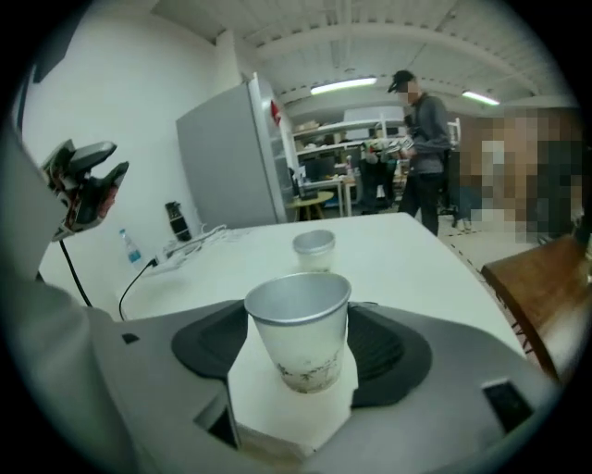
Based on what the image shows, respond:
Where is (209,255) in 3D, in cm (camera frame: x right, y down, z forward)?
(-34.0, 8.5, 49.2)

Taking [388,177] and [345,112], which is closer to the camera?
[388,177]

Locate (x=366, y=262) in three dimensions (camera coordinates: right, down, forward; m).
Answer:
(0.161, 0.065, 0.299)

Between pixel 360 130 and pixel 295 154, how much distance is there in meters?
1.67

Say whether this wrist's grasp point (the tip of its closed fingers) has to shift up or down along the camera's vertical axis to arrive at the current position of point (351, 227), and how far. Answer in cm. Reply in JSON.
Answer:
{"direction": "up", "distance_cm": 7.8}

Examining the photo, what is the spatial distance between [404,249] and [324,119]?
4632 millimetres

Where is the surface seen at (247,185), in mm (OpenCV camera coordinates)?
(-258, -255, 690)

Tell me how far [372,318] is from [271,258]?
35.5cm

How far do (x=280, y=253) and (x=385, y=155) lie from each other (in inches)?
68.90

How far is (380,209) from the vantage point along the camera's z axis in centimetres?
181.3

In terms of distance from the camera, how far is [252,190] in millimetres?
698

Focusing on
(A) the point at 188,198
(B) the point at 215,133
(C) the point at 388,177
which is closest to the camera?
(B) the point at 215,133

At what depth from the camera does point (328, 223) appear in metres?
0.55

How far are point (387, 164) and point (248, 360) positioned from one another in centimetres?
207.0

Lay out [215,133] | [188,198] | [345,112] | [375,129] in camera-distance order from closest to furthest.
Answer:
1. [215,133]
2. [188,198]
3. [375,129]
4. [345,112]

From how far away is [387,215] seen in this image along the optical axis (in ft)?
1.66

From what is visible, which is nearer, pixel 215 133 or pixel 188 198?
pixel 215 133

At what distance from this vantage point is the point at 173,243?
56.1 centimetres

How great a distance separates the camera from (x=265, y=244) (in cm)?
48.9

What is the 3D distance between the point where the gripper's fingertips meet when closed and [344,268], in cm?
22.3

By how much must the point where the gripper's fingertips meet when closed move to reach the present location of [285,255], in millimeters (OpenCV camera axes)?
(-26, 8, 297)

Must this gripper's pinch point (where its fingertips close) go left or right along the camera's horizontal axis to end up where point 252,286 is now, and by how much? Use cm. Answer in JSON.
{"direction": "left", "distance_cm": 9.3}

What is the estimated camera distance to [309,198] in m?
1.37

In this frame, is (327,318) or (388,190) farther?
(388,190)

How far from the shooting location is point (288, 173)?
102.6 cm

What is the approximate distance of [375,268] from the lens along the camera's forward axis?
0.27 m

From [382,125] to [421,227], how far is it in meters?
3.14
